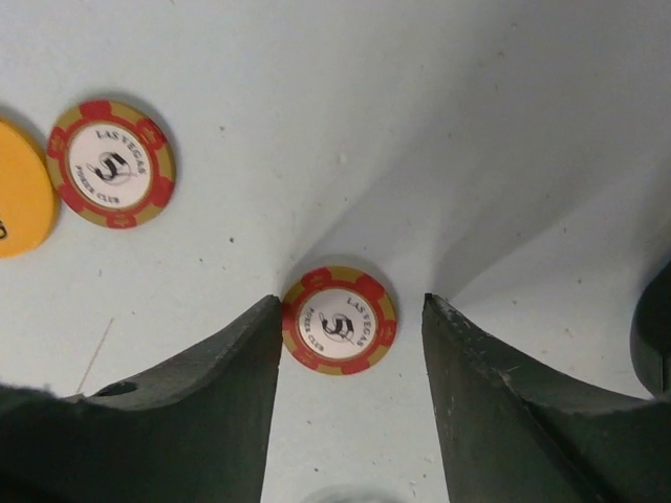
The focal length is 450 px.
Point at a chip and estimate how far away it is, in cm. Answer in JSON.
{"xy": [109, 156], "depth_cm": 13.9}
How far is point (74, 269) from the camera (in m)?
0.154
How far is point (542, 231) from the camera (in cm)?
14.2
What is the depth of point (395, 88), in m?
0.131
